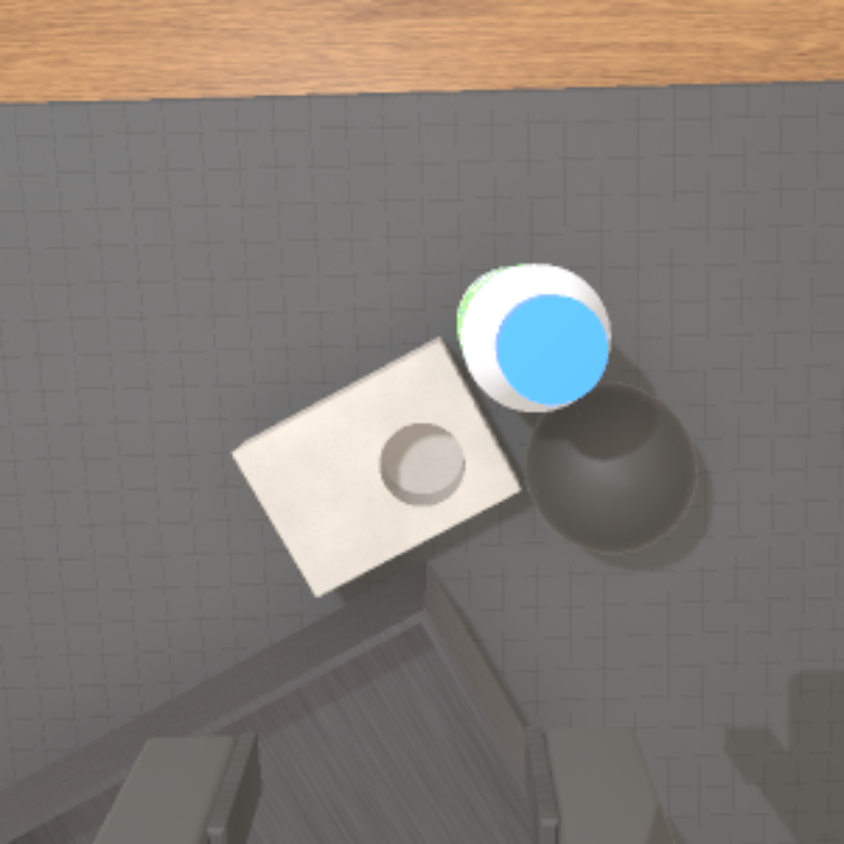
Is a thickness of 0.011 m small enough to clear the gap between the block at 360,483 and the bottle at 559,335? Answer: No
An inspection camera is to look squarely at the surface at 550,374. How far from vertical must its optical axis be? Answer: Around 0°
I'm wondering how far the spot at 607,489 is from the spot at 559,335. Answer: Around 0.087 m
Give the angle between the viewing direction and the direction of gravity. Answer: Around 11°
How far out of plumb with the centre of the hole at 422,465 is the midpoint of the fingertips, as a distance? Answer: Around 0.008 m
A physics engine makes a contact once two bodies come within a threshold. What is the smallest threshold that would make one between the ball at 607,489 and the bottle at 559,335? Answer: Around 0.009 m
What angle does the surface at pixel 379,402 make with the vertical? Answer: Around 90°
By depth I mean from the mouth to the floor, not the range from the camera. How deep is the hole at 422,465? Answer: Around 0.019 m
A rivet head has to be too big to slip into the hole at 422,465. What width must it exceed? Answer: Around 0.035 m
